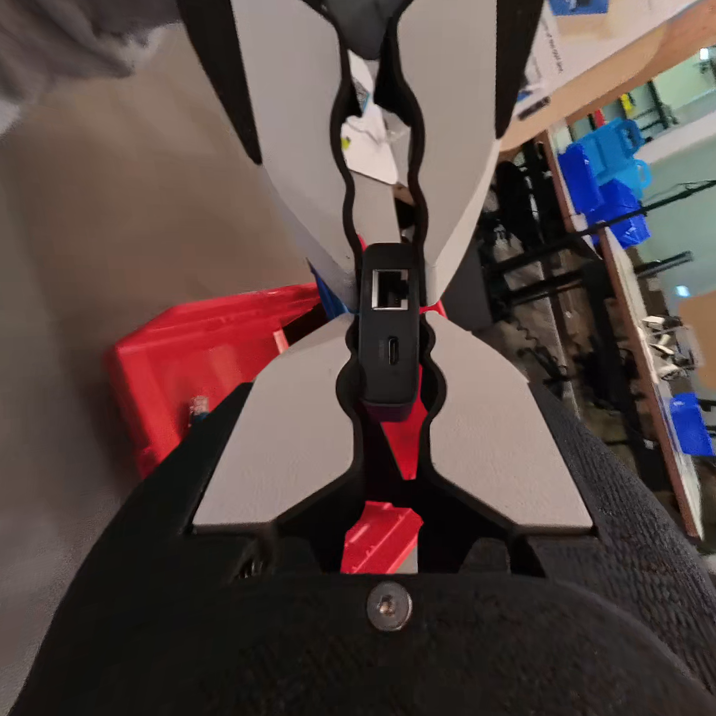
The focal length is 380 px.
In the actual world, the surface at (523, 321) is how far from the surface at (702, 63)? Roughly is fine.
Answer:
116in
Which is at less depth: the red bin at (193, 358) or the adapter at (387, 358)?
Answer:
the adapter
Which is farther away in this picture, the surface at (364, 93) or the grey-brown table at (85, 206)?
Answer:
the surface at (364, 93)
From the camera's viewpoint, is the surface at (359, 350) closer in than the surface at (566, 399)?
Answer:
yes
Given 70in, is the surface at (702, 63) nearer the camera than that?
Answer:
no
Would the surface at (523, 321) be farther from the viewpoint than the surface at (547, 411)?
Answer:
yes
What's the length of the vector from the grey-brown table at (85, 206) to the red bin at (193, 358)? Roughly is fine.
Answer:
5in
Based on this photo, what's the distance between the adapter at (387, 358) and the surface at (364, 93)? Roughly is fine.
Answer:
24in
